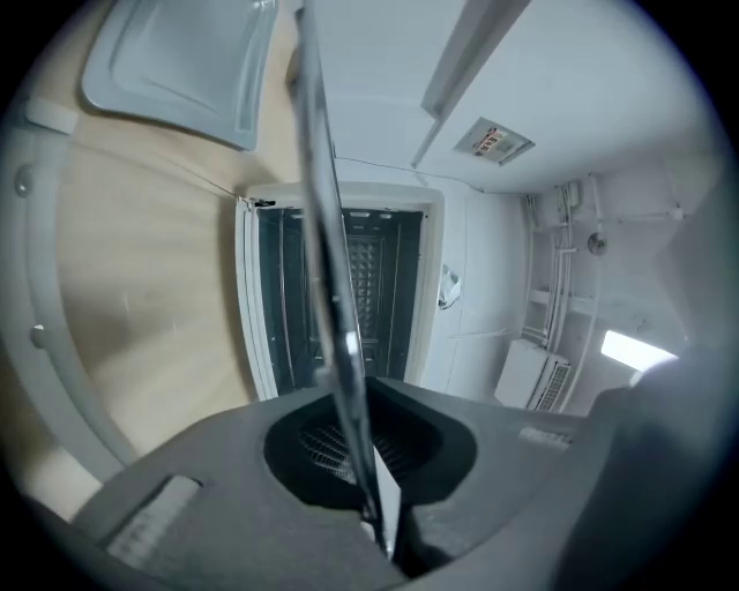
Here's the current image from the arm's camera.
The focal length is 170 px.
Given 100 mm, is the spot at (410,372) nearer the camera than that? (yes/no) No.
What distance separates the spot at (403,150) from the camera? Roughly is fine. 1289 mm.
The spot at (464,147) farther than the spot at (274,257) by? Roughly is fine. 831 mm.
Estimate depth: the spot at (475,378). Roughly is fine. 2001 mm.
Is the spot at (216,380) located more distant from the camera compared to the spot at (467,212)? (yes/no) No.
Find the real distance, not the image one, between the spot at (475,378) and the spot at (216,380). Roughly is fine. 2695 mm.
